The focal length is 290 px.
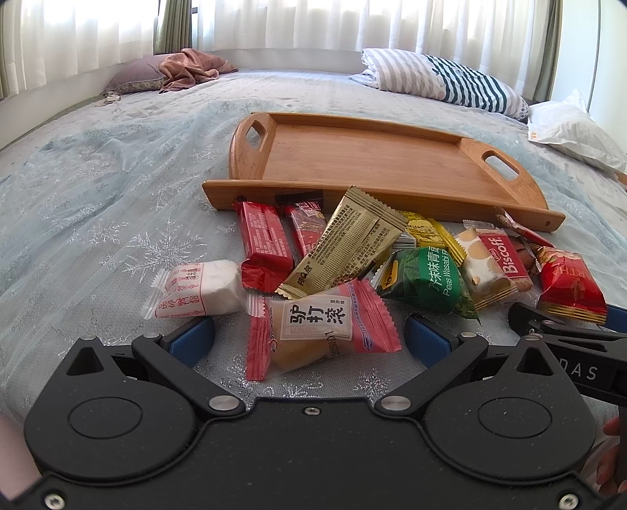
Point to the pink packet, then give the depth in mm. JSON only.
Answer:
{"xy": [325, 325], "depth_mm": 123}

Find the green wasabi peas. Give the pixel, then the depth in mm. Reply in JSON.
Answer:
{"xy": [427, 282], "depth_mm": 144}

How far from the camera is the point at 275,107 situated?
0.499 meters

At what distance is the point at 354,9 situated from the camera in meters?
1.222

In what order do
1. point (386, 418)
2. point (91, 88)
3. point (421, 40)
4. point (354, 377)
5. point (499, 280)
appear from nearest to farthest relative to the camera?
point (386, 418)
point (354, 377)
point (499, 280)
point (91, 88)
point (421, 40)

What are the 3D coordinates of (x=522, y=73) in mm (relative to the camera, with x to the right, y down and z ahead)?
(1347, -1113, 1263)

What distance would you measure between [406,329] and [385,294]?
21 mm

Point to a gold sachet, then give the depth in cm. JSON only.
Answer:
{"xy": [345, 243], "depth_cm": 16.3}

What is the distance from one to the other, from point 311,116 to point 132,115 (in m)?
0.413

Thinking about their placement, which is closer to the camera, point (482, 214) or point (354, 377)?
point (354, 377)

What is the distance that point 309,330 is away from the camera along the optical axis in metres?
0.123

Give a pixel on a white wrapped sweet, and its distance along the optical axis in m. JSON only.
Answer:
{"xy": [199, 290], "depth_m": 0.136}

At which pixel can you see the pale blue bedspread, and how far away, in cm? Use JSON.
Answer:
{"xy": [98, 203], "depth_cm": 21.9}

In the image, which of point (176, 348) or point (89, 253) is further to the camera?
point (89, 253)

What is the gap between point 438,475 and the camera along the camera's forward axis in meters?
0.037

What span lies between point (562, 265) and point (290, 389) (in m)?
0.204

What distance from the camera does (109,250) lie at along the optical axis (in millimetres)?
170

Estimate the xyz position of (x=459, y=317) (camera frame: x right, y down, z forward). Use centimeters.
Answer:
(8.6, 4.1, 15.3)

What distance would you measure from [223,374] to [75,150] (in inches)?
18.46

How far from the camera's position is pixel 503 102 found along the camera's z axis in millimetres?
1088

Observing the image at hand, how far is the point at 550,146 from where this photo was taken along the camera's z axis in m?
0.770

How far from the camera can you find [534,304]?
161mm
